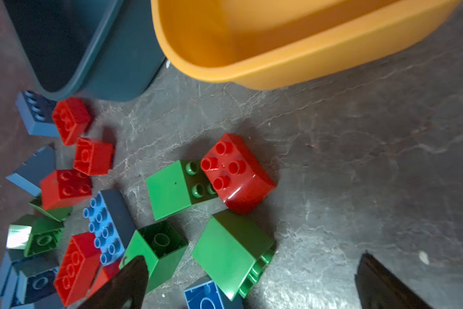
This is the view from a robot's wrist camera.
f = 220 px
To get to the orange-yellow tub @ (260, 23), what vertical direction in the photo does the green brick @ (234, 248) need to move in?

up

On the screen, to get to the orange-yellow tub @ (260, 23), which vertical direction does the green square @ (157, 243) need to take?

up

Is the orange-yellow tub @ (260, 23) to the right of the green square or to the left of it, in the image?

right

